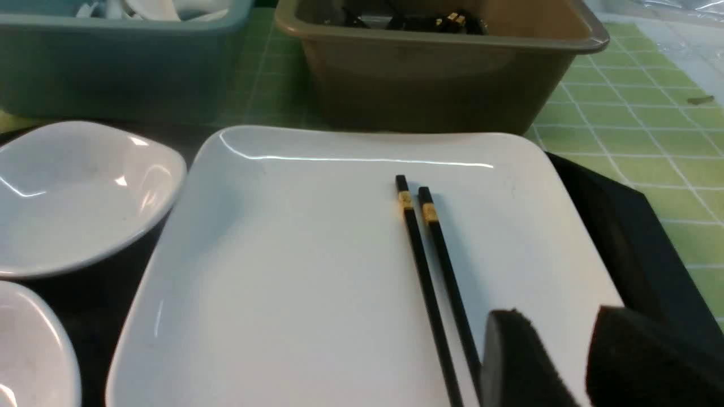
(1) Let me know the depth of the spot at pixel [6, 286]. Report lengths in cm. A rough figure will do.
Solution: 24 cm.
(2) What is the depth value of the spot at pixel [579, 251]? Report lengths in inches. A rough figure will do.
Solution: 12 in.
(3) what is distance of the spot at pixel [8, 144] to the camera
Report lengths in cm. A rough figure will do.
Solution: 32 cm.
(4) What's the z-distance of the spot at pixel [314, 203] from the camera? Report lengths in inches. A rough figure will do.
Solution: 13 in.
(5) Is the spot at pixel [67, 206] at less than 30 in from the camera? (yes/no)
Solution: Yes.
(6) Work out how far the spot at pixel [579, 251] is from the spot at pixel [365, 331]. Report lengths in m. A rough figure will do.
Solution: 0.14 m.
